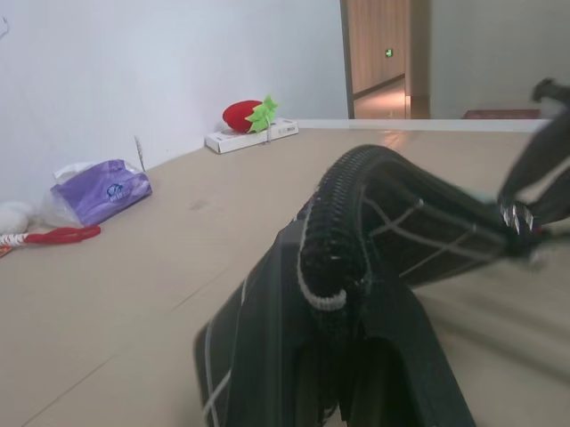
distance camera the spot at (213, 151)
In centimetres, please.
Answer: Maybe 73.2 cm.
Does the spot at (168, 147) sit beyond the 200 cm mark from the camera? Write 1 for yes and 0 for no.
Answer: 0
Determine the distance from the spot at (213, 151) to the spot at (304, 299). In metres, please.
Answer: Somewhere around 0.702 m.
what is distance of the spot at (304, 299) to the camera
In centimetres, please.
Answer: Estimated at 6.4 cm.
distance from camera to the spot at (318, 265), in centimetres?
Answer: 6.1 cm from the camera.
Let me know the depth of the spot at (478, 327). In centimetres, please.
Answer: That's 20.4 cm.
